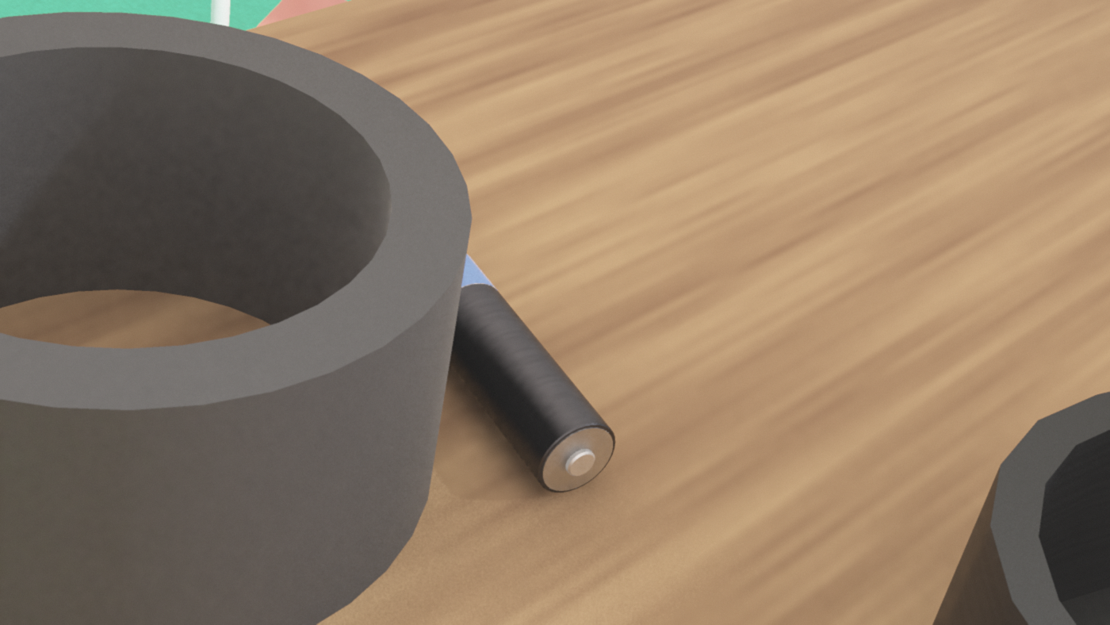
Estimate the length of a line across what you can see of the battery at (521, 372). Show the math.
True size ≈ 1.4 cm
Edges: (482, 405), (547, 352)
Size in pixels = √((547 - 482)² + (405 - 352)²) = 84 px
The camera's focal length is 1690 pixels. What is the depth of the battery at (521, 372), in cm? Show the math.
Distance from the camera = focal length × true size / size in pixels = 1690 × 1.4 / 84 = 28.2 cm
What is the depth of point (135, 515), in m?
0.21
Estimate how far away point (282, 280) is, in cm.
28.8
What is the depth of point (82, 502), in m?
0.21
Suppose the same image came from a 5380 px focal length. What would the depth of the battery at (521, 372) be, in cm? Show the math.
Distance from the camera = focal length × true size / size in pixels = 5380 × 1.4 / 84 = 89.7 cm
